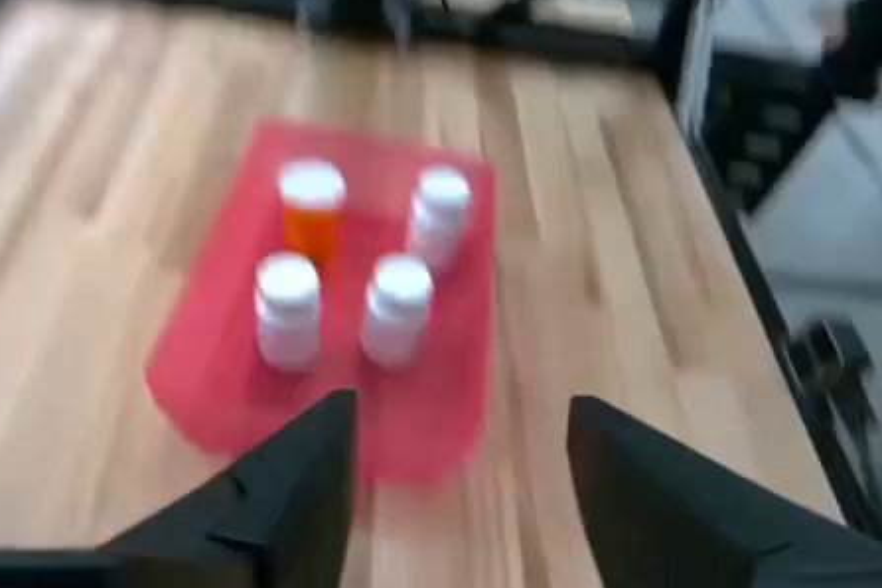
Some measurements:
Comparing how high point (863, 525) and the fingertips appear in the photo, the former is lower.
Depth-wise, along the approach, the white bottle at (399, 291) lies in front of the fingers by 283 millimeters.
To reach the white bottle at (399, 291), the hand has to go left.
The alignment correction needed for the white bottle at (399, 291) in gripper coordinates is 21 millimeters left and 65 millimeters down.
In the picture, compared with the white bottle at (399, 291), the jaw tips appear lower.
